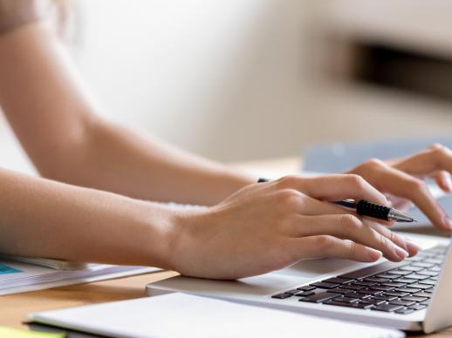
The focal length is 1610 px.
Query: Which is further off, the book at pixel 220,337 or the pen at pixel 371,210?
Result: the pen
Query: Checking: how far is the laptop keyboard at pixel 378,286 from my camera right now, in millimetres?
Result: 1009 millimetres
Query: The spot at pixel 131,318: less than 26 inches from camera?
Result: no
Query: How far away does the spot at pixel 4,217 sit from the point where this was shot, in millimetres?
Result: 1056 millimetres
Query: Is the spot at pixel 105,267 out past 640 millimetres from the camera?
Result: yes
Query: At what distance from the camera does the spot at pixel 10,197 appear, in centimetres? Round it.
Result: 106 centimetres
